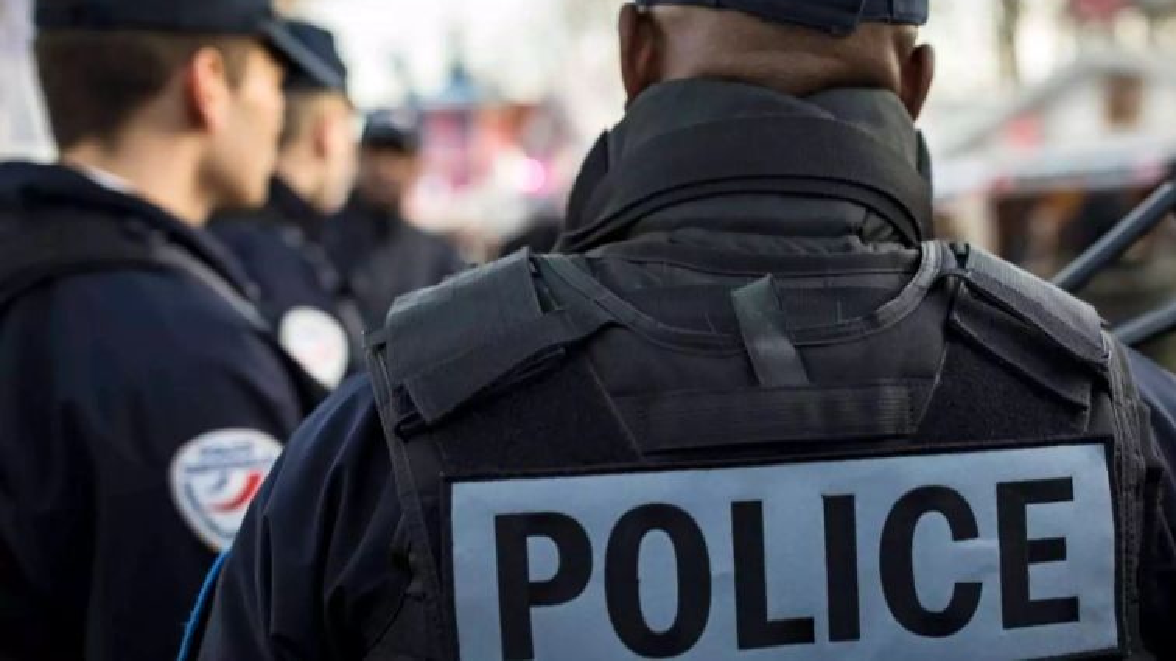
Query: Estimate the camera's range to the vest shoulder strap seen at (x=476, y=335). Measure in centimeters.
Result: Estimated at 117.2 centimeters.
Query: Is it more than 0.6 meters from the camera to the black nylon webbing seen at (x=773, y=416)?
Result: yes
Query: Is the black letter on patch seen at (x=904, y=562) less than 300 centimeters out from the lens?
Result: yes
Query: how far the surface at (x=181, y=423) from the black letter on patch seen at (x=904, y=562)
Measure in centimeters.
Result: Close to 54.0 centimeters.
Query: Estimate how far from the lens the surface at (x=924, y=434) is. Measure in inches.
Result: The camera is 46.2 inches from the surface at (x=924, y=434).
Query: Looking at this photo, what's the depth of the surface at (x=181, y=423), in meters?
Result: The surface at (x=181, y=423) sits about 1.454 meters away.
